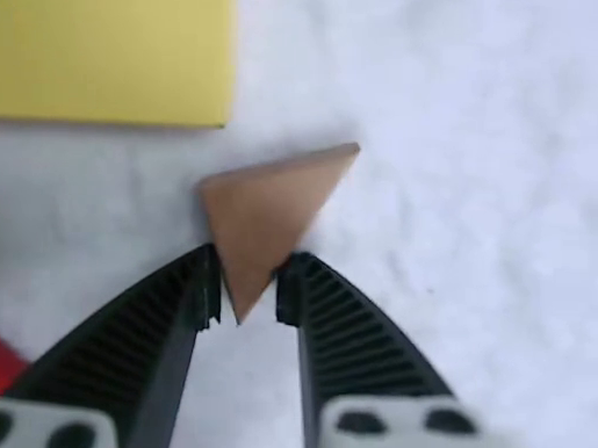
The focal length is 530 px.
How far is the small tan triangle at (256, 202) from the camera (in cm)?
11.1
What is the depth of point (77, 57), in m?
0.101
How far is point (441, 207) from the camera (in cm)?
11.1
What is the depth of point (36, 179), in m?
0.116
